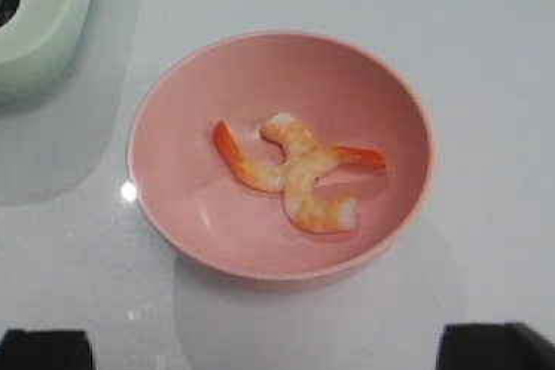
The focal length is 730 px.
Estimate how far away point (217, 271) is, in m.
0.29
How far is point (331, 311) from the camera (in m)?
0.34
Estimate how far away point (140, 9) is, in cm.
45.3
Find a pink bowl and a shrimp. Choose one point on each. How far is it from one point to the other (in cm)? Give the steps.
Pink bowl: at (354, 103), depth ≈ 36.0 cm
Shrimp: at (316, 214), depth ≈ 34.9 cm
Offset across the image ≈ 5.8 cm
Depth offset = 36.0 - 34.9 = 1.1 cm
Straight-line distance = sqrt(offset across the image^2 + depth offset^2) = sqrt(5.8^2 + 1.1^2) = 5.9 cm
